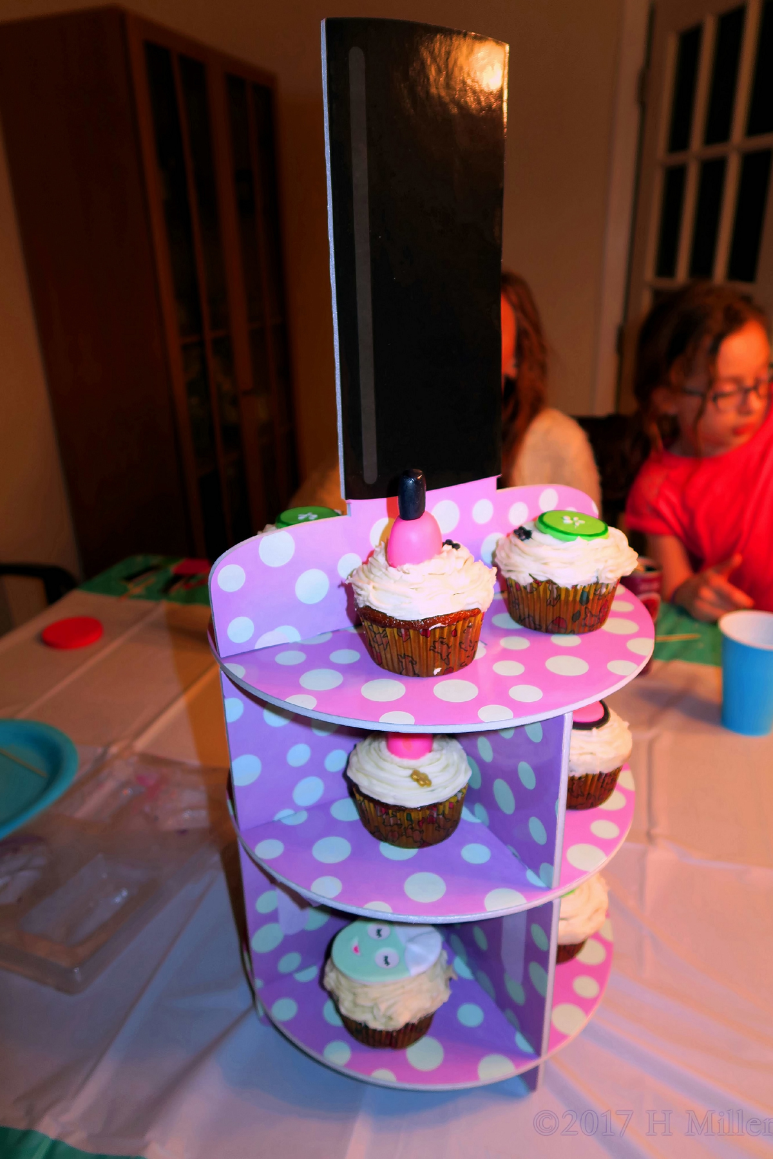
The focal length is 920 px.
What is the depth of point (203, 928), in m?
0.60
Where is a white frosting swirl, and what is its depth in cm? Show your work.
Position in the image: (424, 584)
Endpoints: (352, 586), (495, 581)
Size in the image = sqrt((495 - 352)**2 + (586 - 581)**2) = 143 px
Physical size ~ 6.8 cm
Depth = focal length * physical size / size in the image = 920 * 6.8 / 143 = 43.7 cm
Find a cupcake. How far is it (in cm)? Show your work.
Position in the image: (420, 593)
Endpoints: (411, 471), (428, 675)
Size in the image = sqrt((428 - 411)**2 + (675 - 471)**2) = 205 px
Physical size ~ 9.8 cm
Depth = focal length * physical size / size in the image = 920 * 9.8 / 205 = 44.0 cm
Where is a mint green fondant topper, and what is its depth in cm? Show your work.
Position in the image: (385, 950)
Endpoints: (332, 954), (442, 947)
Size in the image = sqrt((442 - 332)**2 + (954 - 947)**2) = 110 px
Physical size ~ 6.2 cm
Depth = focal length * physical size / size in the image = 920 * 6.2 / 110 = 51.9 cm
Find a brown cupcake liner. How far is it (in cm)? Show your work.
Position in the image: (422, 641)
Endpoints: (364, 640), (477, 642)
Size in the image = sqrt((477 - 364)**2 + (642 - 640)**2) = 113 px
Physical size ~ 5.4 cm
Depth = focal length * physical size / size in the image = 920 * 5.4 / 113 = 44.0 cm
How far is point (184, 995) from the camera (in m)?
0.56
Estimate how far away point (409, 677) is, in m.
0.45
